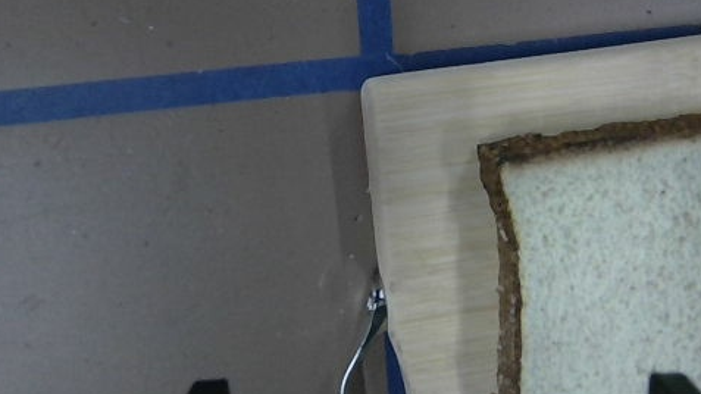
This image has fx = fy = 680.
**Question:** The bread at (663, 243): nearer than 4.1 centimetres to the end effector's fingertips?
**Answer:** no

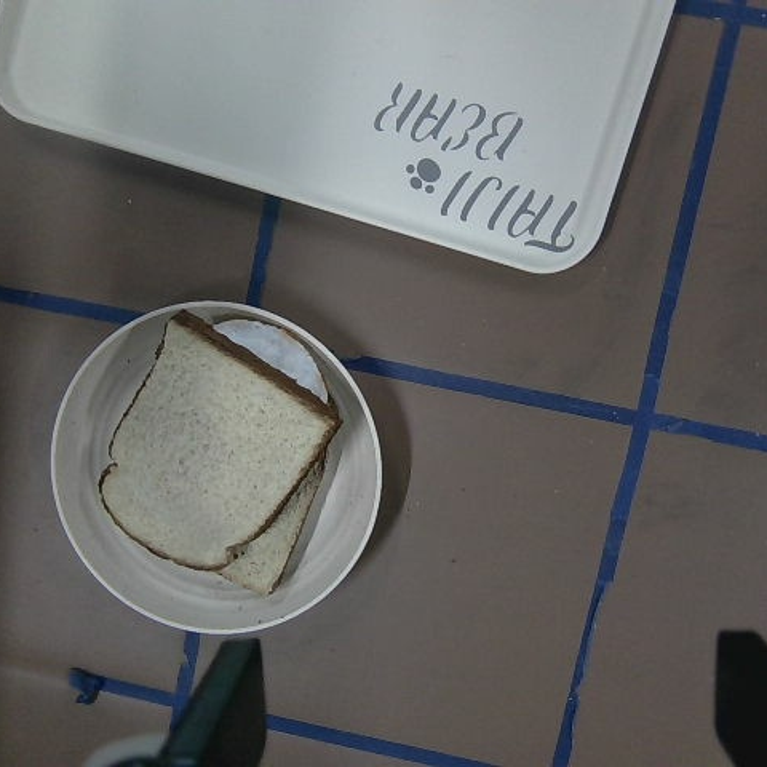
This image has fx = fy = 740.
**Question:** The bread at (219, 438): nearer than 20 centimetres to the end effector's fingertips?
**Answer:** no

